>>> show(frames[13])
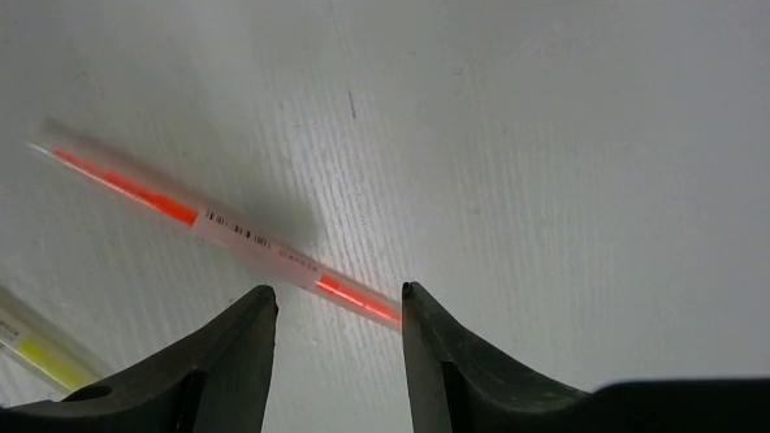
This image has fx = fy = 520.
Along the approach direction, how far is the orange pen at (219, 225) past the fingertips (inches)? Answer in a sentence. The orange pen at (219, 225) lies ahead of the gripper tips, along the gripper axis, by 1.3 inches.
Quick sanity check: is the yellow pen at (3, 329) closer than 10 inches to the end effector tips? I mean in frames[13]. Yes
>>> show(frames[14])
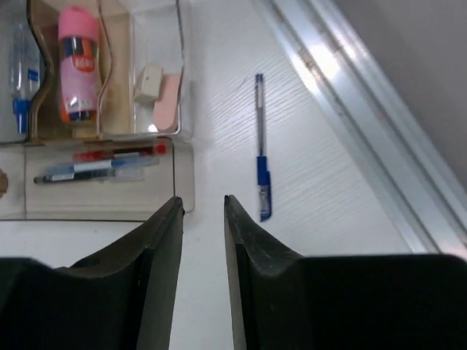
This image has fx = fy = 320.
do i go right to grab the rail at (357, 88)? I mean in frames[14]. Yes
